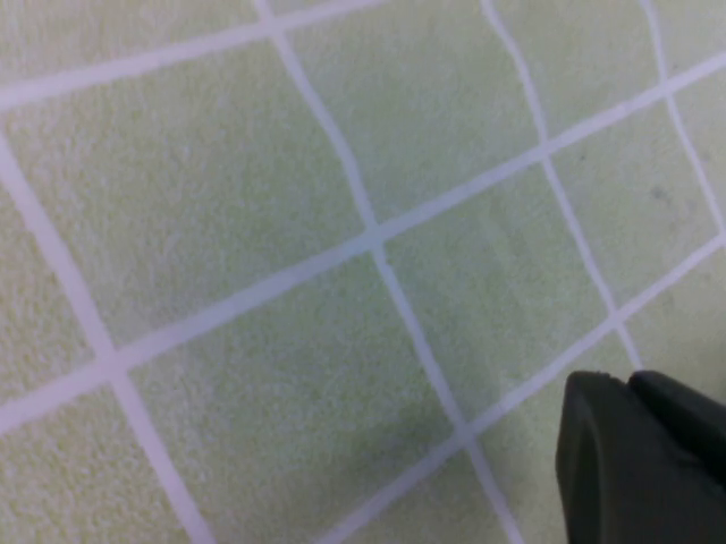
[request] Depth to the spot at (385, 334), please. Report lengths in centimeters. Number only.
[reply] 11.6
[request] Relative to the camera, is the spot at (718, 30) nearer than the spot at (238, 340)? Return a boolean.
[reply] False
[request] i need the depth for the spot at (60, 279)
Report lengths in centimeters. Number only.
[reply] 9.3
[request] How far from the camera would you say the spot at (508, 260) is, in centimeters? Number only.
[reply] 13.1
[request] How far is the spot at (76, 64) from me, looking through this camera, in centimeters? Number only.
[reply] 9.9
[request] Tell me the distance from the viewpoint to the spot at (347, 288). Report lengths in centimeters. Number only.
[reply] 11.3
